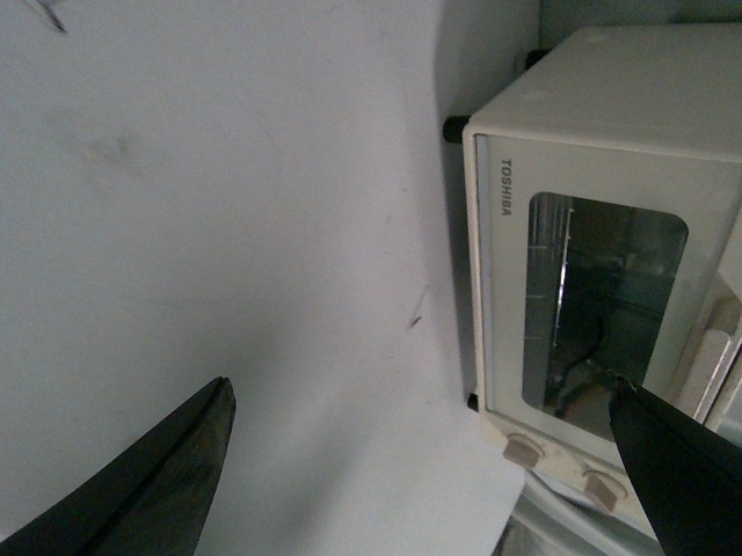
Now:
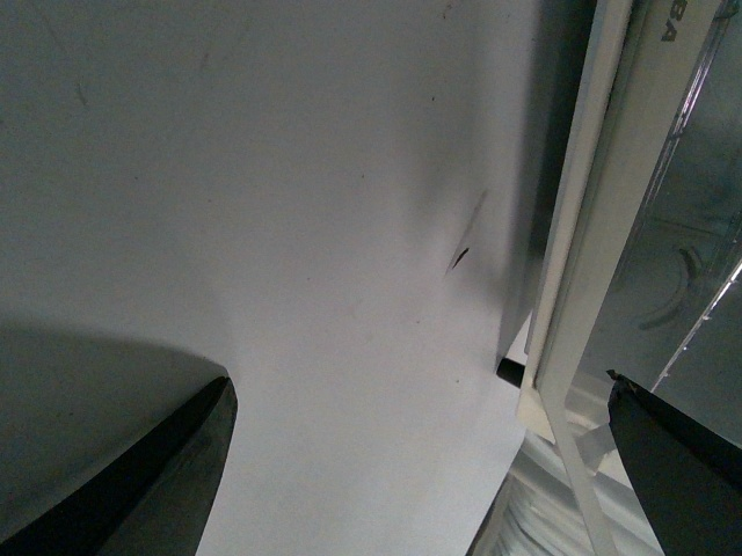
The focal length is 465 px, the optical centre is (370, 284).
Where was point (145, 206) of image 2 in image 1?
[284, 307]
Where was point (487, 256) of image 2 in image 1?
[437, 321]
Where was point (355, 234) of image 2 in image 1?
[352, 312]
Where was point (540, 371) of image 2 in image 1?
[487, 396]
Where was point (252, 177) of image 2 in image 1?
[313, 295]
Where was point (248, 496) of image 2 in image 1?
[307, 431]
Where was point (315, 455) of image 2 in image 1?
[337, 422]
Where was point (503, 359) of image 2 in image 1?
[469, 394]
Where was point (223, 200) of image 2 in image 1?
[304, 303]
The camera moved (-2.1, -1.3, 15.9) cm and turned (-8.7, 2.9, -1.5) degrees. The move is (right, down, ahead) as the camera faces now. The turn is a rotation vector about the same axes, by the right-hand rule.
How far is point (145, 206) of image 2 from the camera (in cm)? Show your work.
In image 1: (284, 307)
Lens distortion: small
Without the rotation = (284, 307) rotated by (8.7, -2.9, 1.5) degrees = (259, 233)
Parallax in x = 259 - 145 = 114 px
Pixels from centre = 259 - 370 = -111 px
Depth = (focal length * move right - pixels from centre * move ahead) / parallax = (465 * (-2.1) - (-111) * 15.9) / 114 = (-976.5 - (-1764.9)) / 114 = 788.4 / 114 = 6.9 cm
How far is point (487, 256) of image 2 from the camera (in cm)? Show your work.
In image 1: (437, 321)
Lens distortion: small
Without the rotation = (437, 321) rotated by (8.7, -2.9, 1.5) degrees = (413, 252)
Parallax in x = 413 - 487 = -74 px
Pixels from centre = 413 - 370 = 43 px
Depth = (focal length * move right - pixels from centre * move ahead) / parallax = (465 * (-2.1) - 43 * 15.9) / (-74) = (-976.5 - 683.7) / (-74) = -1660.2 / (-74) = 22.4 cm
